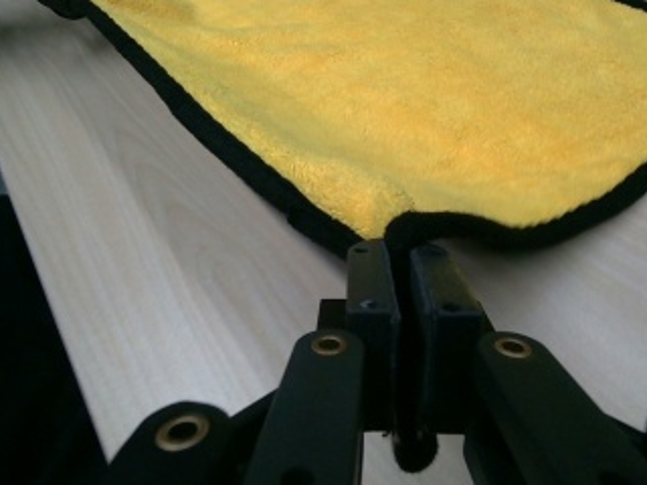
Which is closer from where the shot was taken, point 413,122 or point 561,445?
point 561,445

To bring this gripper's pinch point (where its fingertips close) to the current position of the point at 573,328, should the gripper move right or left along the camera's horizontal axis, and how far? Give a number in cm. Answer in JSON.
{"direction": "right", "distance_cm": 7.7}

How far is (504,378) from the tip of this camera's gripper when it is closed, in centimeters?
5.3

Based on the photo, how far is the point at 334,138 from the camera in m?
0.235

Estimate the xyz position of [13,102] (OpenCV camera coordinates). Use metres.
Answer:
(-0.216, -0.098, 0.319)

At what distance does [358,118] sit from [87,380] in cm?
18.0

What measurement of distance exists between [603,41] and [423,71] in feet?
0.349

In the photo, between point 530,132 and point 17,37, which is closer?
point 530,132

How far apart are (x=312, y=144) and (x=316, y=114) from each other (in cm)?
3.2

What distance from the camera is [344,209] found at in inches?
7.71

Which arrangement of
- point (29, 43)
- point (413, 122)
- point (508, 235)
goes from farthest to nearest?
point (29, 43), point (413, 122), point (508, 235)

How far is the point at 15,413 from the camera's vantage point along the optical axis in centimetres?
26.6

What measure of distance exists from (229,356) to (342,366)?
12.3 centimetres

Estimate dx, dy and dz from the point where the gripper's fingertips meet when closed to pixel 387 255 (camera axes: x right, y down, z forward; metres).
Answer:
(-0.002, -0.003, -0.013)

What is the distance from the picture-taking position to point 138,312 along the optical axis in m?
0.198

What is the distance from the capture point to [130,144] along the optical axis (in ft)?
0.877

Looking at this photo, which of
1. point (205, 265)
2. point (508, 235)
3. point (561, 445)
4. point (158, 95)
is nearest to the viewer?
point (561, 445)

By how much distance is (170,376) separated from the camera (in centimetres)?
17.7

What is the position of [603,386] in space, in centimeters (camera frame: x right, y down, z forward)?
(9.7, 5.0, 14.5)

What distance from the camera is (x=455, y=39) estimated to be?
27.0cm

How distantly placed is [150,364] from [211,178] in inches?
3.98

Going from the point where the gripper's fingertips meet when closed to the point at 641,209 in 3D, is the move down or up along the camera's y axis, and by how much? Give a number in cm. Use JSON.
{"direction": "up", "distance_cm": 2.1}

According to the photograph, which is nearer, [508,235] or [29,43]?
[508,235]

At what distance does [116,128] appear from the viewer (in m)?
0.280

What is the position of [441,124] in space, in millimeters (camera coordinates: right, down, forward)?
(63, -63, 229)

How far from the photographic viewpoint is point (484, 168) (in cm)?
20.8
